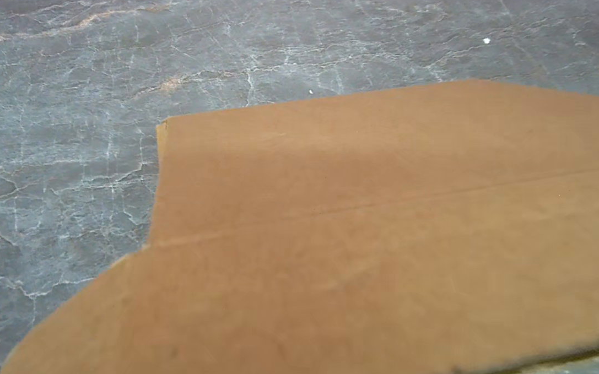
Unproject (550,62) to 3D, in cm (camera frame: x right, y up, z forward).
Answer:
(20.2, 9.7, 34.1)

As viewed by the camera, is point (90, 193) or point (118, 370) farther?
point (90, 193)

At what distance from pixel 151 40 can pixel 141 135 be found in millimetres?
101

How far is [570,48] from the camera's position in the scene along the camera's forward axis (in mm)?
355

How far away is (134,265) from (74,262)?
0.15 meters

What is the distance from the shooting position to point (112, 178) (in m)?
0.22

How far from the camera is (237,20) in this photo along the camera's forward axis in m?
0.32

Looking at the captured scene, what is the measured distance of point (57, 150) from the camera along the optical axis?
224 millimetres

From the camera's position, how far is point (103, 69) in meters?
0.27

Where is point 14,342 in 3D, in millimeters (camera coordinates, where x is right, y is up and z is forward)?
(-139, -72, 165)

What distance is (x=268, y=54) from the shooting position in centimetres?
30.4

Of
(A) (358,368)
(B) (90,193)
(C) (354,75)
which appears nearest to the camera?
(A) (358,368)

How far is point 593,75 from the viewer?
338mm

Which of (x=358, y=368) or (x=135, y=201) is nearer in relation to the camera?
(x=358, y=368)

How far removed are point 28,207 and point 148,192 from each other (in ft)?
0.24

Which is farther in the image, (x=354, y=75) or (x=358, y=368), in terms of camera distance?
(x=354, y=75)

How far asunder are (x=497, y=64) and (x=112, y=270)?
34.4 cm

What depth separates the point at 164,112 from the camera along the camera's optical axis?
0.25 metres

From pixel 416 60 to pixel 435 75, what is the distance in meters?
0.02

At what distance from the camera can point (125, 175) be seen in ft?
0.73

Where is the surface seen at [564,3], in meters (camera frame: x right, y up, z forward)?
(0.249, 0.167, 0.396)

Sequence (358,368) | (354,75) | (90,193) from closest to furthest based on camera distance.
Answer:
1. (358,368)
2. (90,193)
3. (354,75)

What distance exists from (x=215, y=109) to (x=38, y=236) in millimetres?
137
